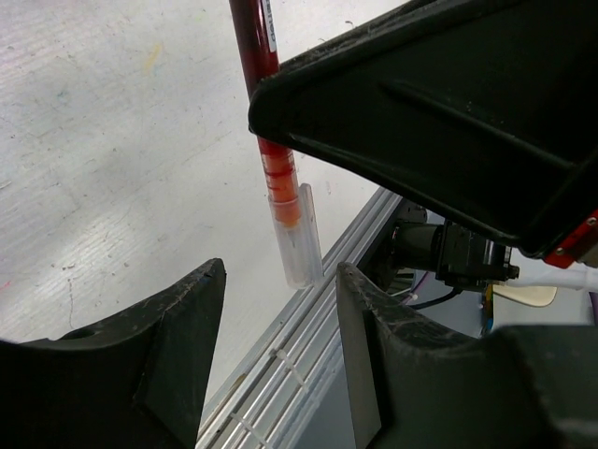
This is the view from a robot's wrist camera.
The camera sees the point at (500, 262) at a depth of 37.9 centimeters.
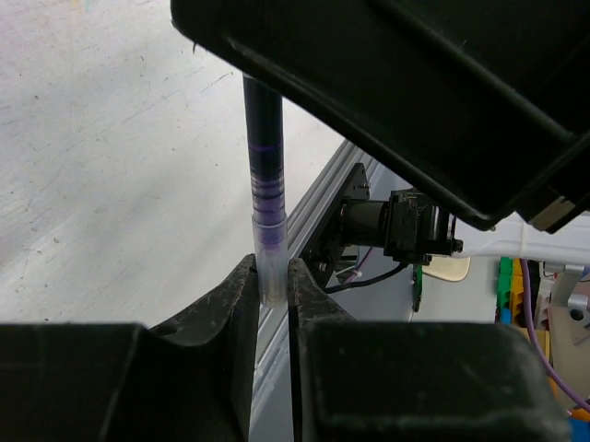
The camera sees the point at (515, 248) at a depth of 36.9 centimeters.
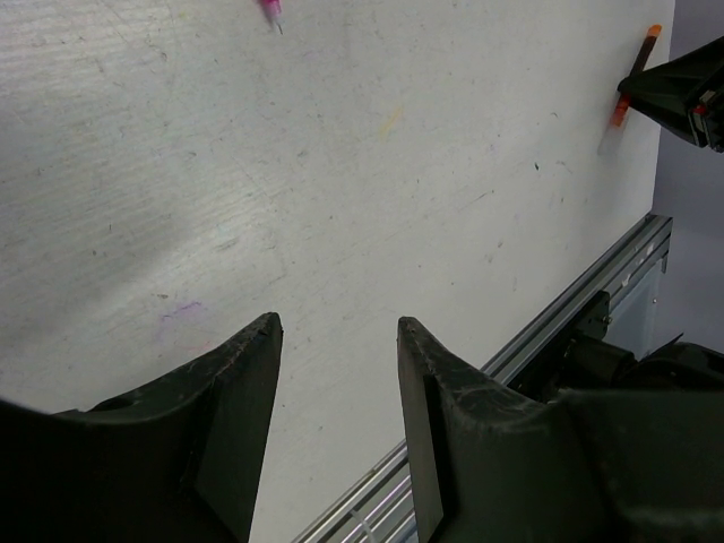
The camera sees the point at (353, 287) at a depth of 27.1 centimeters.
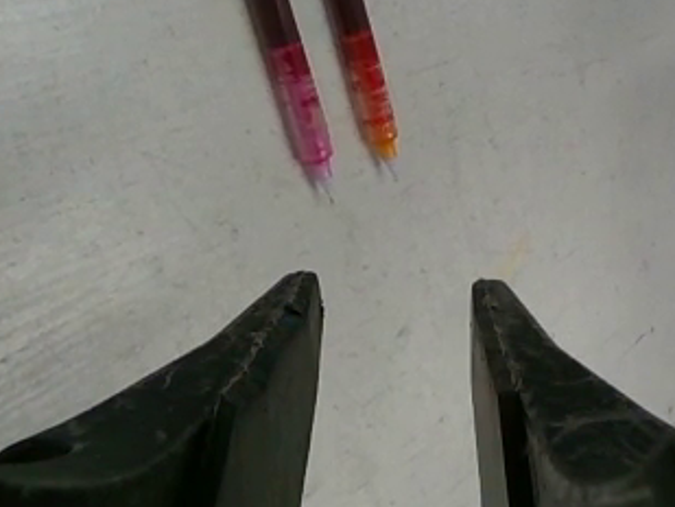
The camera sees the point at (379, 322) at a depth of 27.7 centimeters.
